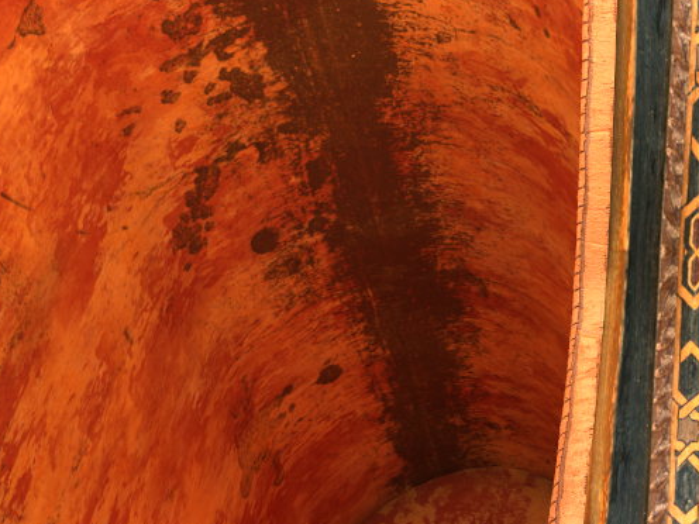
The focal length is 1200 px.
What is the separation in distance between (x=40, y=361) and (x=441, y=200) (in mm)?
2217

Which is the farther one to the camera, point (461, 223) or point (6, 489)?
point (461, 223)

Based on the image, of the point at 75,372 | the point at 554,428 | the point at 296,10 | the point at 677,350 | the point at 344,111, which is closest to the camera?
the point at 677,350

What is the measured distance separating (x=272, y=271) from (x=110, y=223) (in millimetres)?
1192

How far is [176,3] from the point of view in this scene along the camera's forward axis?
5.17 meters

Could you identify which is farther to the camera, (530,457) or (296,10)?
(530,457)

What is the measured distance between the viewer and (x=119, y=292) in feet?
17.7

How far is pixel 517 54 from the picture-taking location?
5249 millimetres

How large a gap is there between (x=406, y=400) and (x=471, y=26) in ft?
9.62

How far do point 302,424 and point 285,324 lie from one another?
81 centimetres

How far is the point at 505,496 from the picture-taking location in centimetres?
813

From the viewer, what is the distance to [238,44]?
17.8 ft

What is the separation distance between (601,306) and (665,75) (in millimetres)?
694

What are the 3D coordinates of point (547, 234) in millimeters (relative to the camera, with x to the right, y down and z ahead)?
(943, -148, 6034)

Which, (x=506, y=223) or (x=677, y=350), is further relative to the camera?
(x=506, y=223)

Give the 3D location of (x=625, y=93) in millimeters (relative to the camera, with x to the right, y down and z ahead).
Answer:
(761, -497, 3475)

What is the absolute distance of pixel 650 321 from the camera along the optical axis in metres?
3.44

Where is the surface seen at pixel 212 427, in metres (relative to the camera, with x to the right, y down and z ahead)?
(-0.63, 0.81, 6.31)

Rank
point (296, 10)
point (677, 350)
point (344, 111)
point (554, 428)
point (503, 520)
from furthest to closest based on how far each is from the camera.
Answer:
point (503, 520), point (554, 428), point (344, 111), point (296, 10), point (677, 350)

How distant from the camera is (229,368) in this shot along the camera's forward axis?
6410 mm

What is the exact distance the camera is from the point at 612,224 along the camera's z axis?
11.5 ft

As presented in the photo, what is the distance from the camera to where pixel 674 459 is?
10.4ft

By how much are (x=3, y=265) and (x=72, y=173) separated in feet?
1.77
